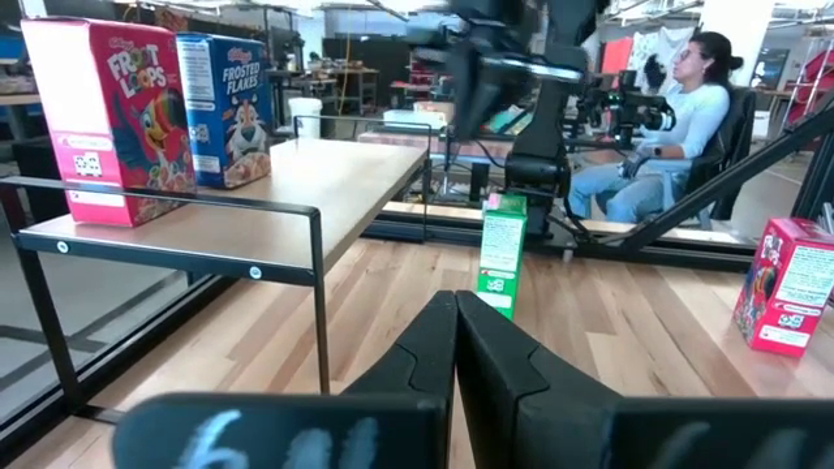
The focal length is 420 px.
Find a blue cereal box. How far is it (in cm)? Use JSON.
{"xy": [222, 60], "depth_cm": 32.6}
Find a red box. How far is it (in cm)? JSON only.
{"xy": [789, 282], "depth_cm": 39.7}
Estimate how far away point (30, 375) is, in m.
1.540
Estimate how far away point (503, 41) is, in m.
0.387
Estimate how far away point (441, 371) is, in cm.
6.4
